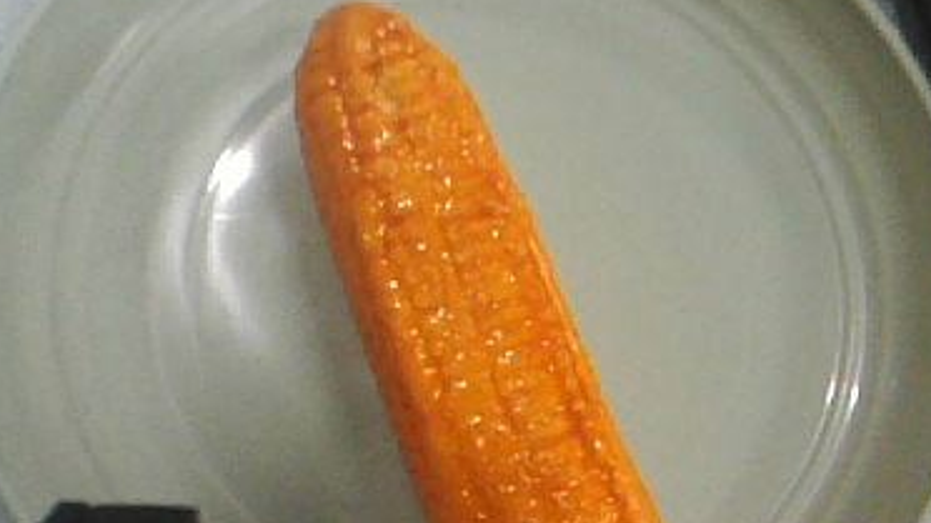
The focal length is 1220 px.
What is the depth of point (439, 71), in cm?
23.4
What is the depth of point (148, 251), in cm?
24.7
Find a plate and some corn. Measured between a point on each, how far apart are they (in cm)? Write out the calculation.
Plate: pixel (724, 141), depth ≈ 27.6 cm
Corn: pixel (529, 486), depth ≈ 21.0 cm
Difference in the image plane ≈ 8.1 cm
Depth difference = 27.6 - 21.0 = 6.6 cm
Straight-line distance = sqrt(difference in the image plane^2 + depth difference^2) = sqrt(8.1^2 + 6.6^2) = 10.4 cm
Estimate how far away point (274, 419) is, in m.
0.243
